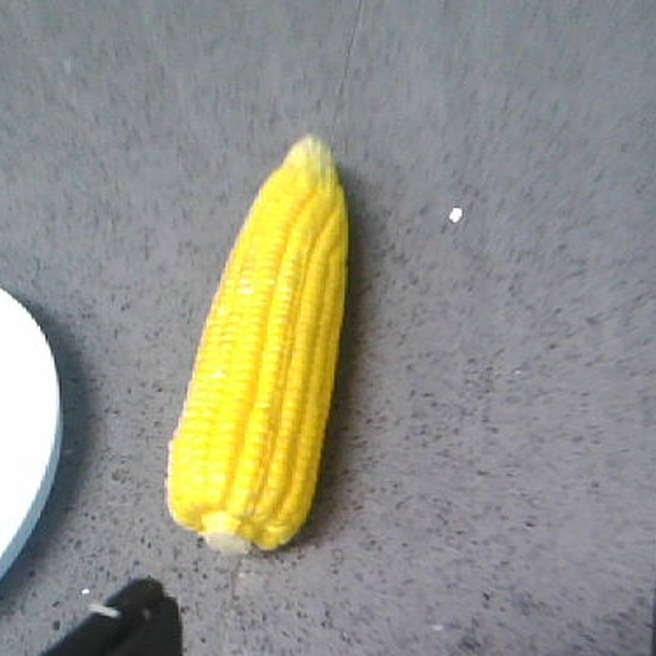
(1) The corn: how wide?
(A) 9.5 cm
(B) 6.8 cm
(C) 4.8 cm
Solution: C
